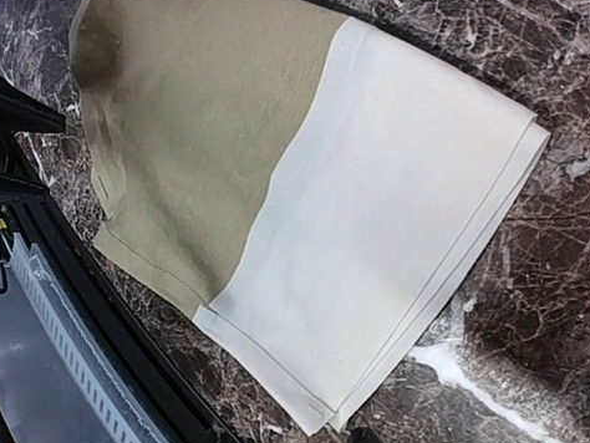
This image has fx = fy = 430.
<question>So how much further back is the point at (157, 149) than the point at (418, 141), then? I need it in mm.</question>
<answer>83 millimeters</answer>
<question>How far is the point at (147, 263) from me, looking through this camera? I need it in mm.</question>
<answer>203 millimeters</answer>
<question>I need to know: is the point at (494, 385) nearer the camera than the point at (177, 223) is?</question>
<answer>Yes</answer>
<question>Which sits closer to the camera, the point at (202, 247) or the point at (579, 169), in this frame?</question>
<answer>The point at (579, 169)</answer>
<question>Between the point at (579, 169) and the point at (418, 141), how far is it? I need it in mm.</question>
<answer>54 millimeters</answer>
